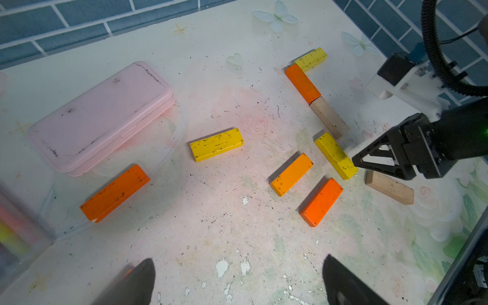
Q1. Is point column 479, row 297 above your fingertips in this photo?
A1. No.

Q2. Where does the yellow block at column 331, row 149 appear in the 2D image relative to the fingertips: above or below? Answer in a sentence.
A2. The yellow block at column 331, row 149 appears above the fingertips in the 2D image.

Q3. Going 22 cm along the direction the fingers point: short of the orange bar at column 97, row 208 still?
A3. No

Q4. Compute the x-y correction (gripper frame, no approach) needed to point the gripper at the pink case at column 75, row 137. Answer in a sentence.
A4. You point straight at the pink case after moving 23.3 cm left and 0.8 cm up.

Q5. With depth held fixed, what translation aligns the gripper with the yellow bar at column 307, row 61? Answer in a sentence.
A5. In the plane perpendicular to the gripper's axis, the tool must move to align with the yellow bar at column 307, row 61 by 15.5 cm right and 10.3 cm up.

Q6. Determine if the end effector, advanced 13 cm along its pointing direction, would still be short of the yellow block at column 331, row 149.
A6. Yes

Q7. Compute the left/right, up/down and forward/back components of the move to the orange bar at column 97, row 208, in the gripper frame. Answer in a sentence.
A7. The hand-frame displacement from the fingertips to the orange bar at column 97, row 208 is 19.6 cm left, 7.2 cm down and 12.3 cm forward.

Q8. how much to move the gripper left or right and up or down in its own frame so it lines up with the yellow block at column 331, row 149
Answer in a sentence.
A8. To line the gripper up with the yellow block at column 331, row 149 in its own frame, it should move 17.6 cm right and 3.9 cm down.

